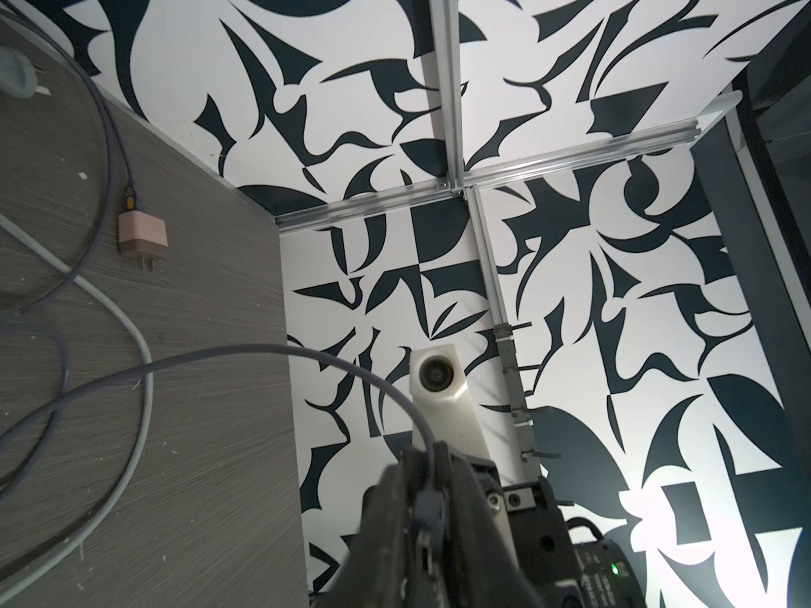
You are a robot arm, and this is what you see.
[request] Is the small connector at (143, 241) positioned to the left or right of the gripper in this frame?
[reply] Confirmed: left.
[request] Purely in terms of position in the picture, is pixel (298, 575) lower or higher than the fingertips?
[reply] Pixel (298, 575) is lower in the picture.
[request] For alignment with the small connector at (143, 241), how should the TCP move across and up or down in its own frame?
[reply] Move 31.5 centimetres to the left and 3.7 centimetres down.
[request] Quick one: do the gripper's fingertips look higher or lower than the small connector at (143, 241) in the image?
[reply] The gripper's fingertips are lower in the image.
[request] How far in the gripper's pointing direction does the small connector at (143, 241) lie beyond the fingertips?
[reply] The small connector at (143, 241) is 30.6 centimetres ahead.
